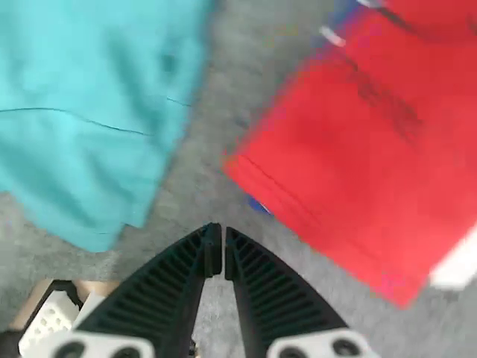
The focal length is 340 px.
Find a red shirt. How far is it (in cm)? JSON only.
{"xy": [358, 149], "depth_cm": 17.6}
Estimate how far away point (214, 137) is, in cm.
22.7
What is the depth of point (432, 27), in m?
0.162
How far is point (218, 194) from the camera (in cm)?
24.1
